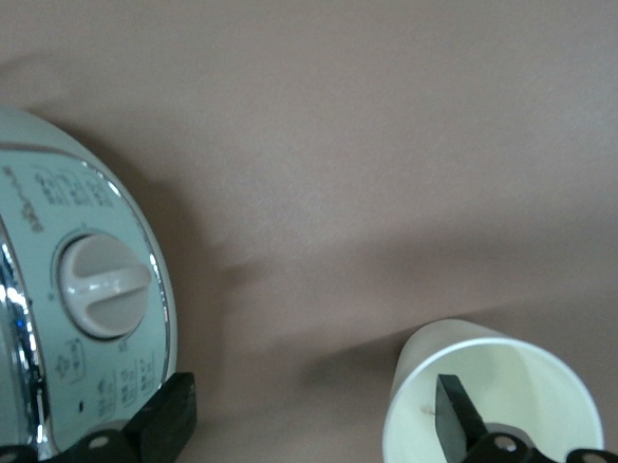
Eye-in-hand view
> Is the white cup inside 140 millimetres of the manipulator's finger tips?
1: No 2: Yes
2
